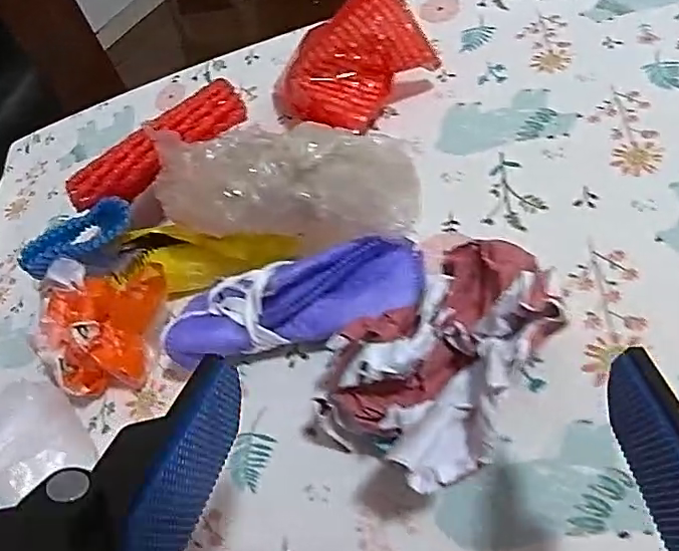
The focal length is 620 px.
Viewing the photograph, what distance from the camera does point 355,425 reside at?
6.91 inches

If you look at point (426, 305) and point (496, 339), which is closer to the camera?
point (496, 339)

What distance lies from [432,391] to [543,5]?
24.4 centimetres

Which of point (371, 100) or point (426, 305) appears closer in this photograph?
point (426, 305)

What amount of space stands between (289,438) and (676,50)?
24.1 cm

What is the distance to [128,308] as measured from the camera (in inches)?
9.54

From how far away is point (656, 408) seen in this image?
3.50 inches

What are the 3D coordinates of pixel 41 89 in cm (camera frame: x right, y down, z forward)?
(-65.6, -37.5, 118.4)

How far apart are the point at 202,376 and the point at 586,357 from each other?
4.82 inches

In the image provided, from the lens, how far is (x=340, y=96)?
287 millimetres

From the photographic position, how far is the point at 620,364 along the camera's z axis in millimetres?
105

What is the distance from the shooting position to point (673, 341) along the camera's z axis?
170 mm

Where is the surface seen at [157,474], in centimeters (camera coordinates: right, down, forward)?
(-2.7, 3.0, 8.6)

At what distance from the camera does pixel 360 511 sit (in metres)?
0.179

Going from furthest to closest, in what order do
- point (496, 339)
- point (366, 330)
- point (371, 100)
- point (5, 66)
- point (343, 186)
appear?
point (5, 66), point (371, 100), point (343, 186), point (366, 330), point (496, 339)

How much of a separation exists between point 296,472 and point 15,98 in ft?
4.061

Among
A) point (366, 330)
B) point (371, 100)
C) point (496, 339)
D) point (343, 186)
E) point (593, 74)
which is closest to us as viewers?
point (496, 339)

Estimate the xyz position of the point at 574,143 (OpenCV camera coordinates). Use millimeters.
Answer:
(97, -54, 239)

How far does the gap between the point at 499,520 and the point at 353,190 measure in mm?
119

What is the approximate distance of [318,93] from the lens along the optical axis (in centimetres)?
28.7

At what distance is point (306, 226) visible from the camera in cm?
22.5

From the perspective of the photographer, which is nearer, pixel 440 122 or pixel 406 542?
pixel 406 542

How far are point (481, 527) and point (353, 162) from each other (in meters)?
0.127
